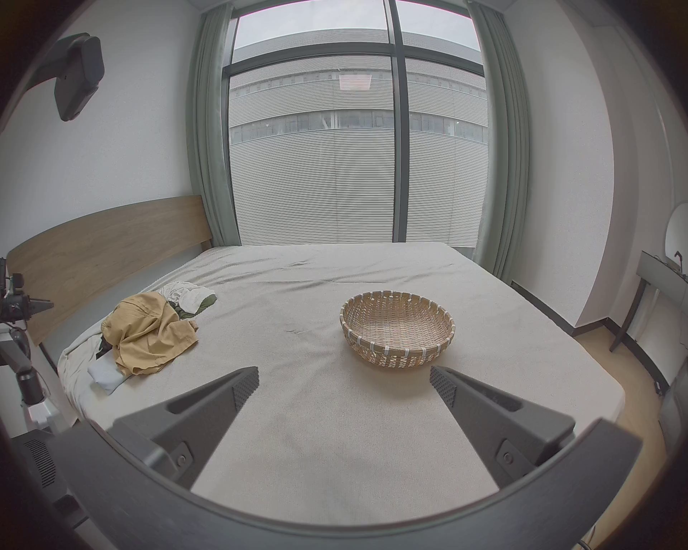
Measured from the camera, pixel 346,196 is 140.3 cm away.
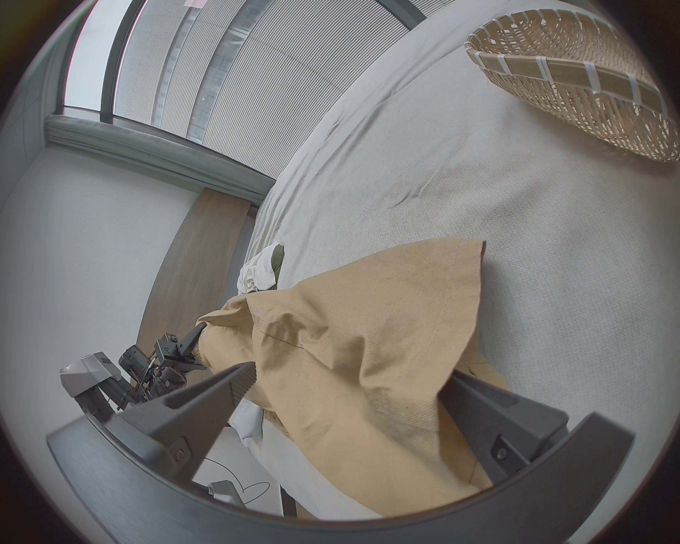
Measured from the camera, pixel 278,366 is 15.0 cm away.
